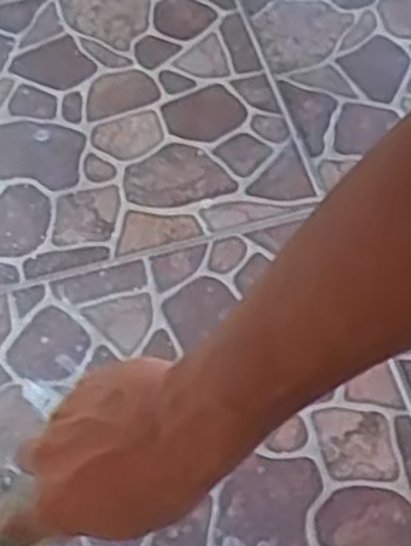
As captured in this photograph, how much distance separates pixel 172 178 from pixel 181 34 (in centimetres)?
15.5

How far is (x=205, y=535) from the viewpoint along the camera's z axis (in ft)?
1.794

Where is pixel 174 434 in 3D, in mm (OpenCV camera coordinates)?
(-15, 79, 419)

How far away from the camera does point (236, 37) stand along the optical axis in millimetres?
740

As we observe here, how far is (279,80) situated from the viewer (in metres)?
0.718

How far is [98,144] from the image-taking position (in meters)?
0.687

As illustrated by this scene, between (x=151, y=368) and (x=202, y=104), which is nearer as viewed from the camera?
(x=151, y=368)

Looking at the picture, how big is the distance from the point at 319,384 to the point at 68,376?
0.830ft

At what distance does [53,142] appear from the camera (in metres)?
0.691

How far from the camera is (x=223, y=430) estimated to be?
0.404m

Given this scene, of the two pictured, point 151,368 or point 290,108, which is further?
point 290,108

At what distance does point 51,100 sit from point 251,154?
0.577ft

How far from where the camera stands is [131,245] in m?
0.645

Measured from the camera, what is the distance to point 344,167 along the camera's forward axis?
0.678 meters

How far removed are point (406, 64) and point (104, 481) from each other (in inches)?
18.13

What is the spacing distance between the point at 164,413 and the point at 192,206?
0.263 m

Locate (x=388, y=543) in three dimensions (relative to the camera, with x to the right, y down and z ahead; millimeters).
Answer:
(116, 171, 542)

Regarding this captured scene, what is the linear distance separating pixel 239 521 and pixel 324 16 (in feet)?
1.447

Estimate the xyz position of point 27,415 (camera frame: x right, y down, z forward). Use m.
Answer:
(-0.121, 0.097, 0.582)

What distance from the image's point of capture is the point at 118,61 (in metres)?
0.729
